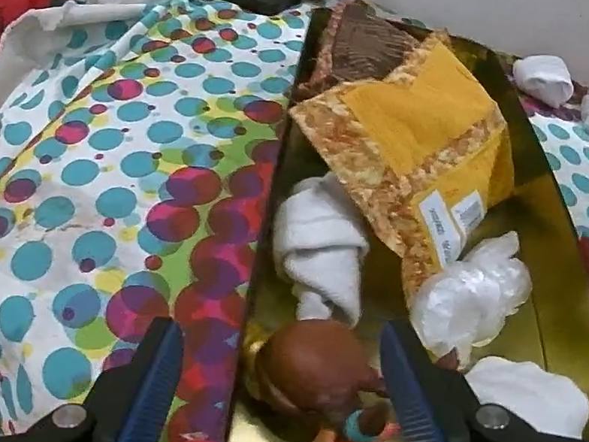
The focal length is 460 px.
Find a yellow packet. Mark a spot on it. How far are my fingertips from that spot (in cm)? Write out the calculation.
Where the fingertips would meet: at (279, 322), depth ~ 13.1 cm
Yellow packet: at (409, 128), depth ~ 20.9 cm
Forward = object depth - fingertip depth = 20.9 - 13.1 = 7.8 cm
Right of the fingertips ~ 6.1 cm
Down from the fingertips ~ -6.9 cm
Distance = sqrt(forward**2 + right**2 + down**2) = sqrt(7.8**2 + 6.1**2 + (-6.9)**2) = 12.1 cm
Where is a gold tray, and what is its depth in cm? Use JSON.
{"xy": [559, 210], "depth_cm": 21.5}
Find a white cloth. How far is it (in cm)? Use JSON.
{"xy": [318, 240], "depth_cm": 19.6}
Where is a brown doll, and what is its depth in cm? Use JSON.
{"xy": [311, 361], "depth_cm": 15.3}
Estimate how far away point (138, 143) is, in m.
0.290
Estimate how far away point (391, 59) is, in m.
0.271
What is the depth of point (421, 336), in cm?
17.8
